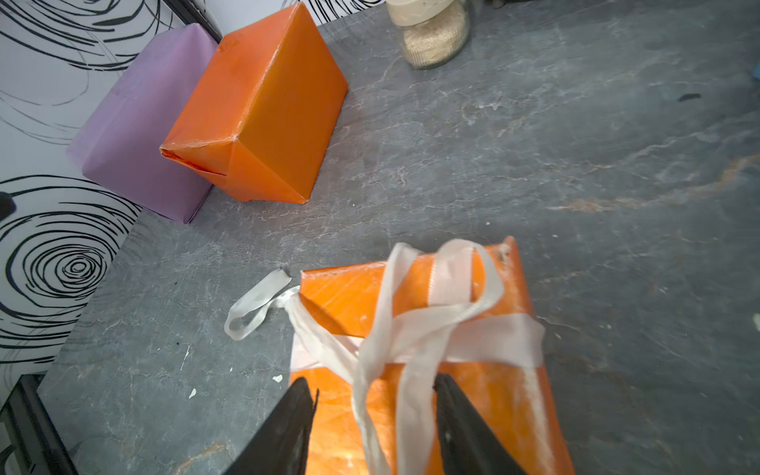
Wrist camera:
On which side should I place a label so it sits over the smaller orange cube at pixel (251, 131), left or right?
left

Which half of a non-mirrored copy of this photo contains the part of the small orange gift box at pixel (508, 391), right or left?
right

